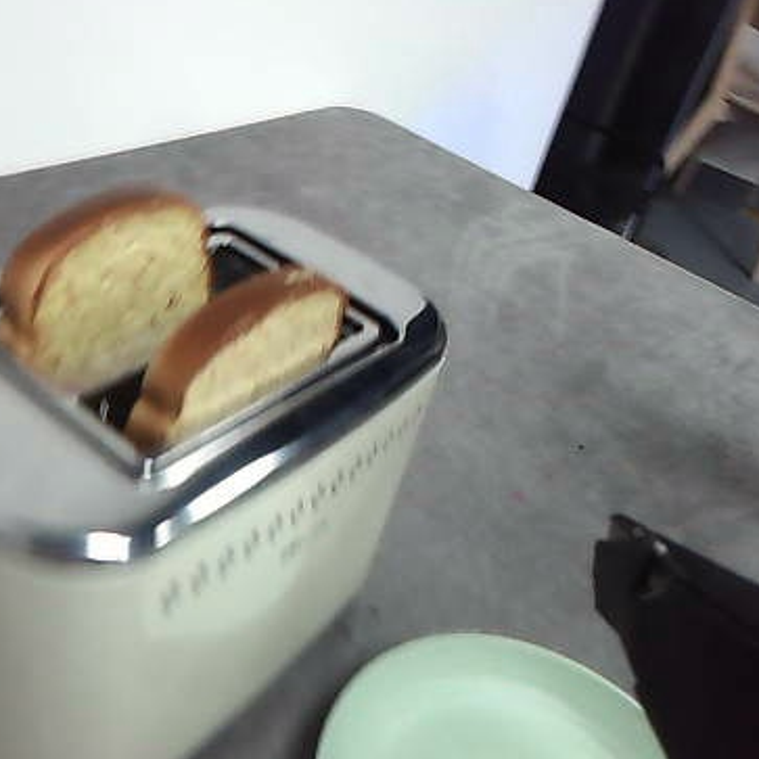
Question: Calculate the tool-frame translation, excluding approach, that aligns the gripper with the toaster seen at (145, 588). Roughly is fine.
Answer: 5 cm to the left / 11 cm down

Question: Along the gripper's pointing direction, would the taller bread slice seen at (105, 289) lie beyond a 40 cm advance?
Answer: No

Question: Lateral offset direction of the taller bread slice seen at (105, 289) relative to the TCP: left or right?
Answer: Left

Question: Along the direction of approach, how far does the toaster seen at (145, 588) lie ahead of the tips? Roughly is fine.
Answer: 15 cm

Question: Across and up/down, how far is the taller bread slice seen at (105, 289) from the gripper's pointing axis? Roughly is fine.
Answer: 7 cm to the left / 4 cm down

